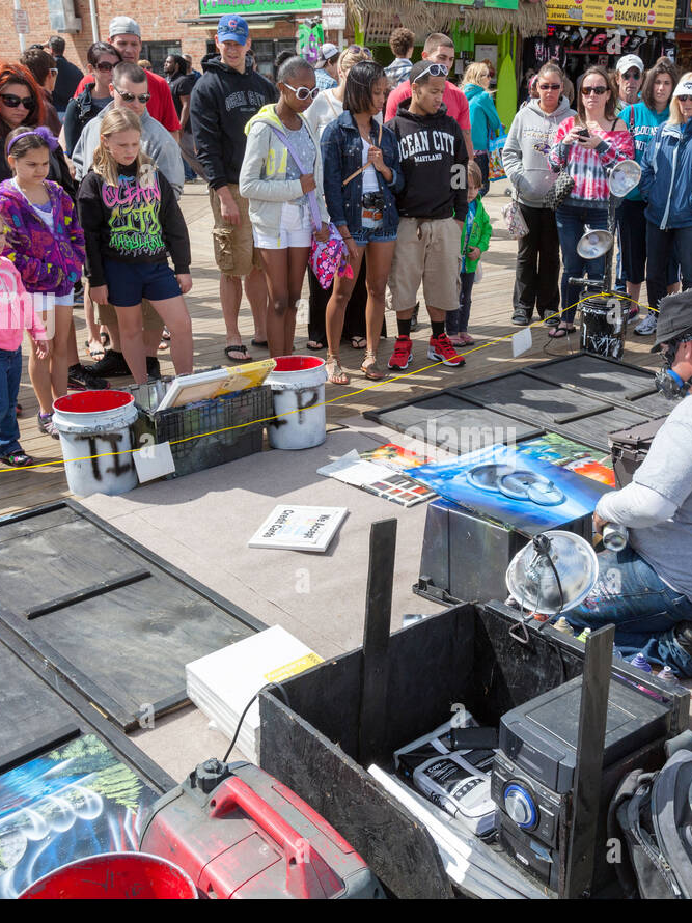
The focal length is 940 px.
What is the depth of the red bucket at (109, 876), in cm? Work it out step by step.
Endpoints: (18, 896), (199, 897)
True size ≈ 39.9 cm
Apparent size = √((199 − 18)² + (897 − 896)²) = 181 px
Depth = focal length × true size ÷ apparent size = 940 × 39.9 ÷ 181 = 207.2 cm
